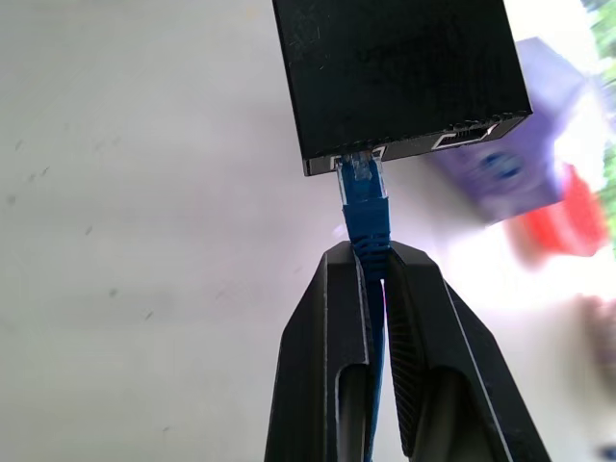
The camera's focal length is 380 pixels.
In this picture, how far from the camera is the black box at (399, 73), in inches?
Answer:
3.4 in
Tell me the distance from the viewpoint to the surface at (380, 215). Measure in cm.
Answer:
9.0 cm
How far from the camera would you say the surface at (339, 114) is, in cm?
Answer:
8.7 cm
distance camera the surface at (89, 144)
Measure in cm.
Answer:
16.8 cm
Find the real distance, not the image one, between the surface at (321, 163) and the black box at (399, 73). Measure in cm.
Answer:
2.7 cm
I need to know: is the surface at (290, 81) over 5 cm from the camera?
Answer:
yes
